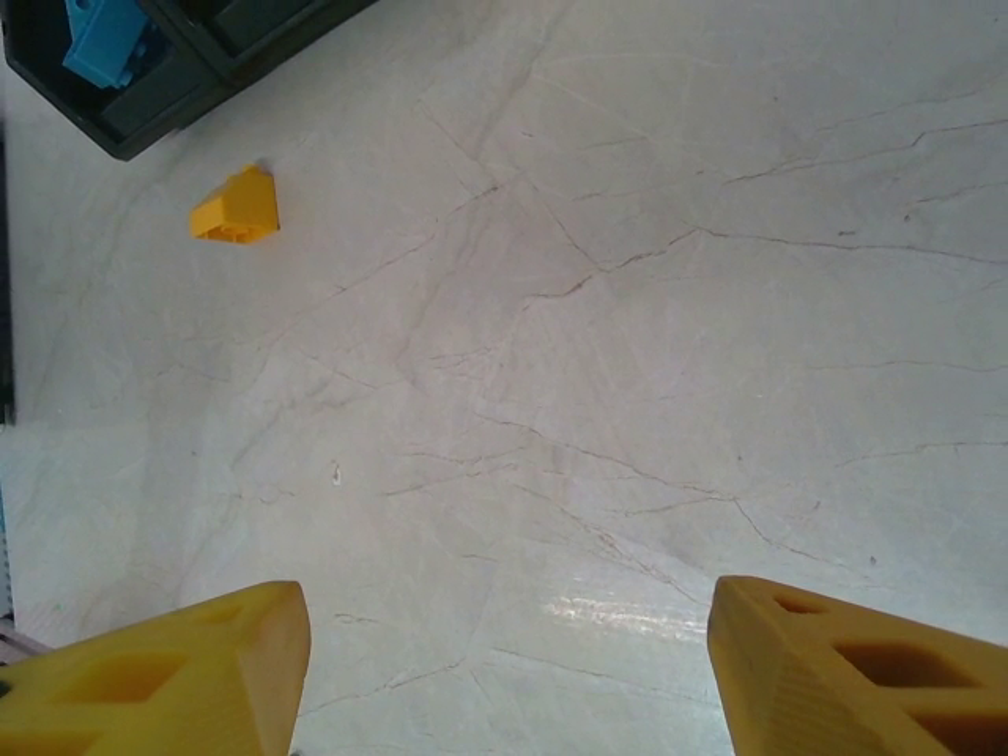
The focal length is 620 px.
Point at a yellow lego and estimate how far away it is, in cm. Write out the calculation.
Pixel: (240, 213)
Opposite edges: (191, 232), (274, 194)
Size in the image = √((274 - 191)² + (232 - 194)²) = 91 px
True size ≈ 4.6 cm
Depth = focal length × true size / size in the image = 620 × 4.6 / 91 = 31.3 cm
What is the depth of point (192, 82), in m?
0.301
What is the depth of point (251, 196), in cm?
31.1
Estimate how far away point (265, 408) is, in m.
0.339
